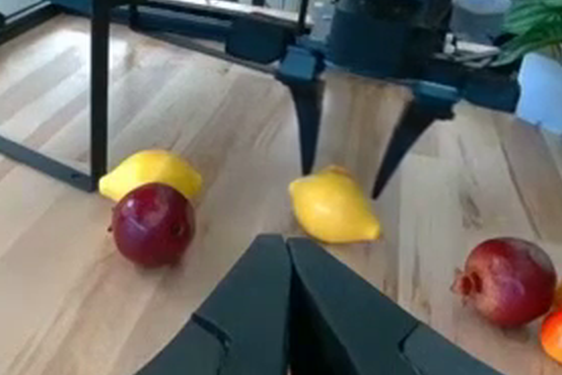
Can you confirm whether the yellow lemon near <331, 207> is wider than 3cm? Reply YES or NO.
YES.

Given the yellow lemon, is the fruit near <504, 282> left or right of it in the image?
Right.

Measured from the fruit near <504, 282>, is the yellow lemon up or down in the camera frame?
Up.

